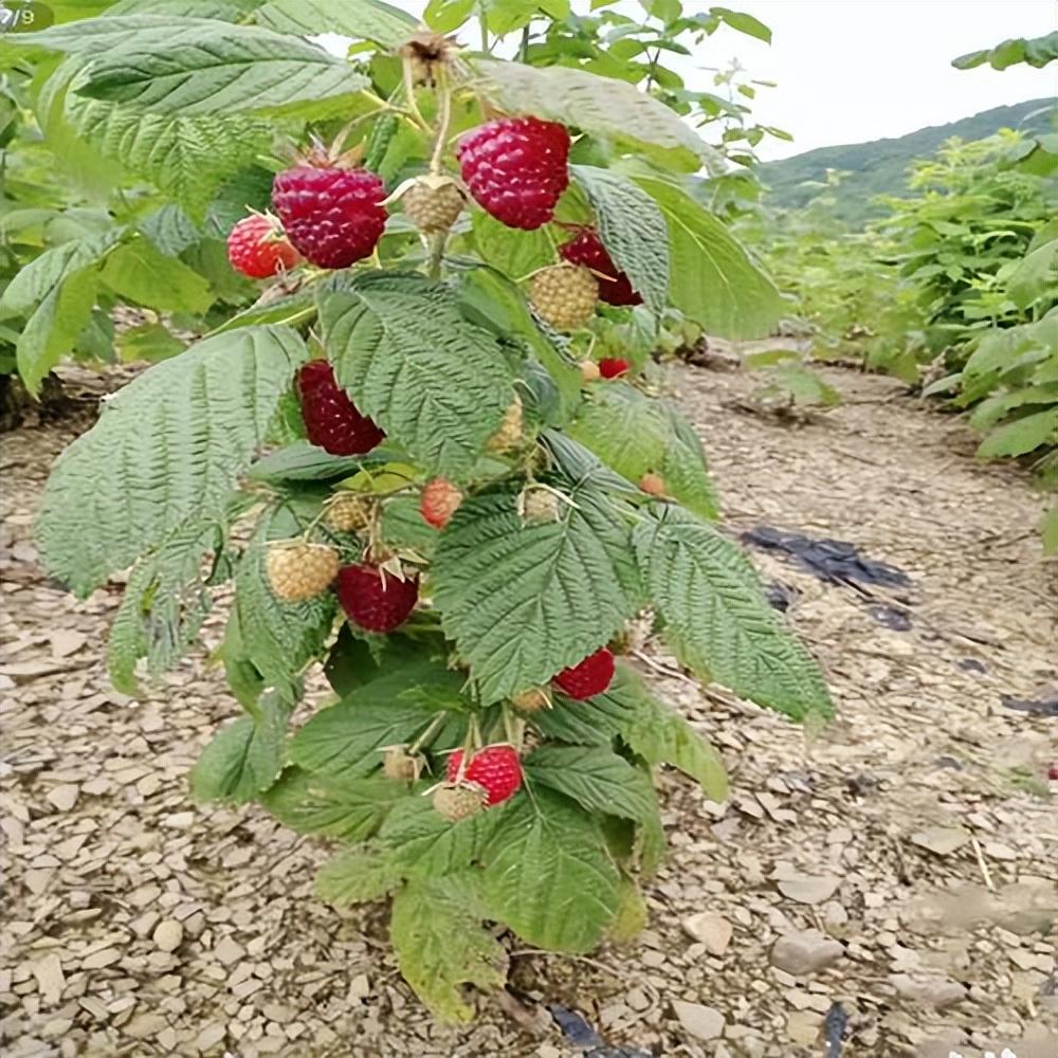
Question: I'd like to know which is nearer the camera: the unripe raspberry at pixel (299, 569) or the red raspberry at pixel (330, 212).
Answer: red raspberry

Question: I'd like to know which is nearer the camera: the small stone at pixel (805, 952) or the raspberry leaf at pixel (218, 73).
Answer: raspberry leaf

Question: I need the width of the red raspberry at pixel (330, 212). Measure in millimeters.
Answer: 20

Question: Give your best guess for how wide the unripe raspberry at pixel (299, 569) is. Measure in millimeters.
Answer: 14

Question: Roughly how long would you say the small stone at pixel (805, 952) is? Measure in millimeters.
Answer: 26

